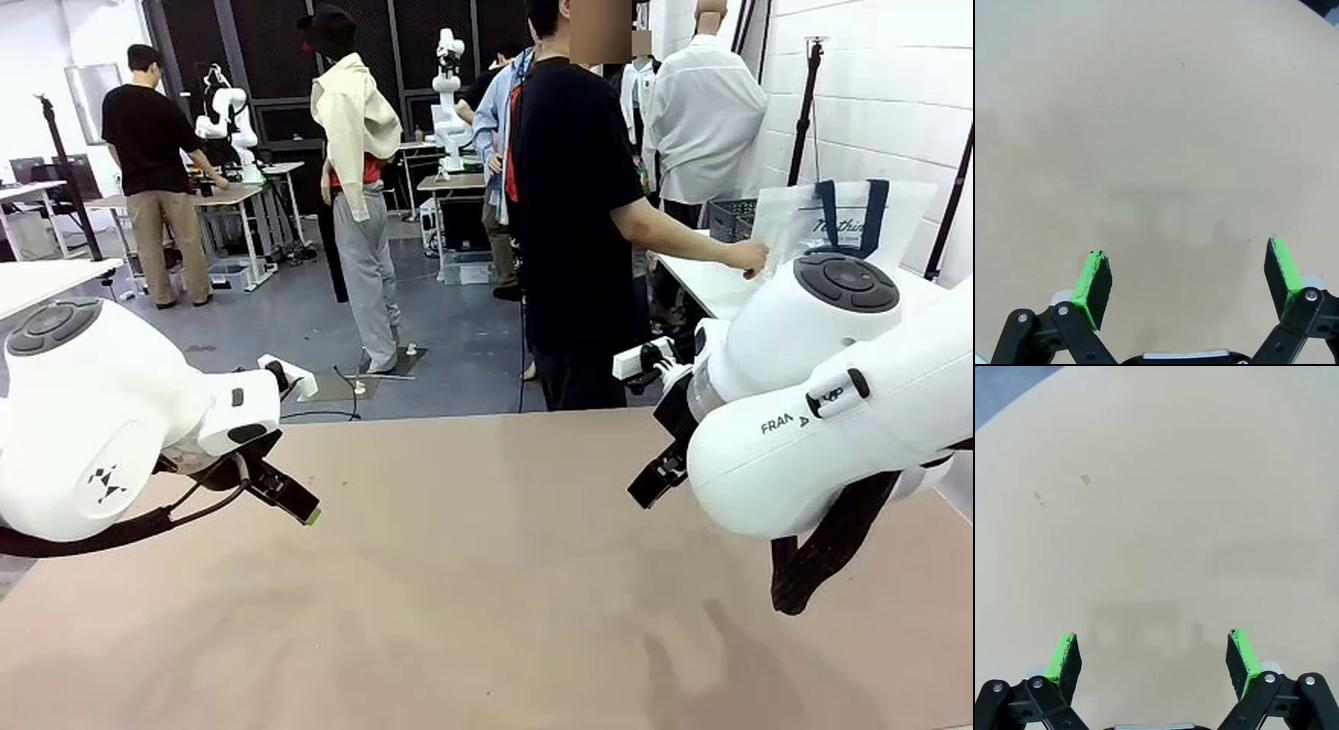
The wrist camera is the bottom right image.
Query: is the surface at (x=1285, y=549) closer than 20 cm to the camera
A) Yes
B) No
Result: B
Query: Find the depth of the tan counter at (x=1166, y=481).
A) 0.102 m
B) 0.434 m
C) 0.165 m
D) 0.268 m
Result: D
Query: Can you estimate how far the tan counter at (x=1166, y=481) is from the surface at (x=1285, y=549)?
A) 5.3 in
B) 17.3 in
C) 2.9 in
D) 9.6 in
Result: A
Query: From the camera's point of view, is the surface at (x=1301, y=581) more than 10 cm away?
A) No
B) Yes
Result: B
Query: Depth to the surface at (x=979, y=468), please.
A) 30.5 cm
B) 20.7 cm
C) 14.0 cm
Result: A
